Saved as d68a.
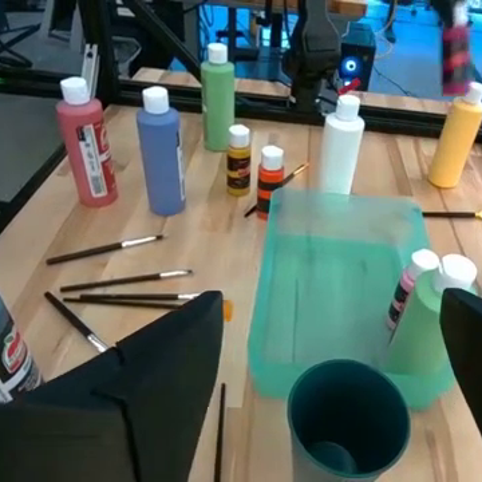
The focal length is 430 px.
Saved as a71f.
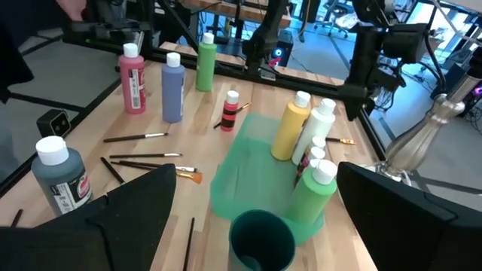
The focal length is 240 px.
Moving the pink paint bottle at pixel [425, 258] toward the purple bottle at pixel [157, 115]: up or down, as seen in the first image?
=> up
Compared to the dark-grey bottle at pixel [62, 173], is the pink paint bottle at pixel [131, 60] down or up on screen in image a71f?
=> up
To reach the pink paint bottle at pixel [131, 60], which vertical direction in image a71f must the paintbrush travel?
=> up
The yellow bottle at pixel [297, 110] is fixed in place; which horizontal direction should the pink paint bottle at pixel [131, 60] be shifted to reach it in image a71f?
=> right
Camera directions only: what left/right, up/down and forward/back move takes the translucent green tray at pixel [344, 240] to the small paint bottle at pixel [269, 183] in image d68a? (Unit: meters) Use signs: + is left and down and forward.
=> [0.098, -0.074, -0.026]
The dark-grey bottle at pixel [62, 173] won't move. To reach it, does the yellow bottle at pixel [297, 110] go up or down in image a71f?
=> down
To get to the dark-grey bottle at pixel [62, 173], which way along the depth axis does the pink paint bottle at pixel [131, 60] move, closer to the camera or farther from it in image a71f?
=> closer
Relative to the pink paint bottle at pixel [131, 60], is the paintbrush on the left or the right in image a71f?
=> right
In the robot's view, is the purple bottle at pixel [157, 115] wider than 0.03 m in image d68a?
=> Yes
